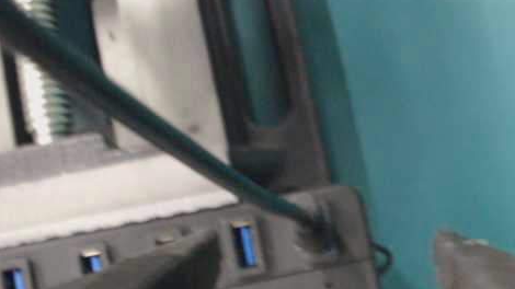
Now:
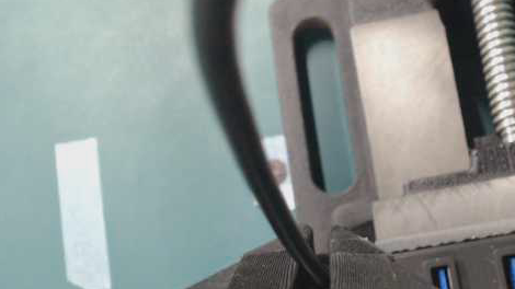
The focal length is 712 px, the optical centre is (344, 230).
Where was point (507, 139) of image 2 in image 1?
[37, 142]
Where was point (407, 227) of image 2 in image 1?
out of view
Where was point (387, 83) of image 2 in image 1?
out of view
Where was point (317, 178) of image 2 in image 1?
out of view
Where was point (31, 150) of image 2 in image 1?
out of view
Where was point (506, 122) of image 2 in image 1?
[37, 123]
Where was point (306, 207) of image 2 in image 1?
out of view
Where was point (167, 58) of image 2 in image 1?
out of view
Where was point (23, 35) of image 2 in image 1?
out of view
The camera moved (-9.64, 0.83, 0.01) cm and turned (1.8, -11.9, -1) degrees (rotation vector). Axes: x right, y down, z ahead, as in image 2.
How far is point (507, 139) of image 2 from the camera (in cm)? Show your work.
Match in image 1: (37, 142)
Lens distortion: small
Without the rotation = (37, 142) rotated by (-1.8, 11.9, 1) degrees = (202, 166)
Shift in x = 202 - 507 = -305 px
Pixels from centre = 202 - 344 = -142 px
Depth = (focal length · move right - pixels from centre · move ahead) / shift = (712 · (-9.64) - (-142) · 0.01) / (-305) = (-6863.68 - (-1.42)) / (-305) = -6862.26 / (-305) = 22.5 cm
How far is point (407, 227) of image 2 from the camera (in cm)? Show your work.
Match in image 1: out of view, so can't triangulate
Estimated depth ≈ 21.3 cm
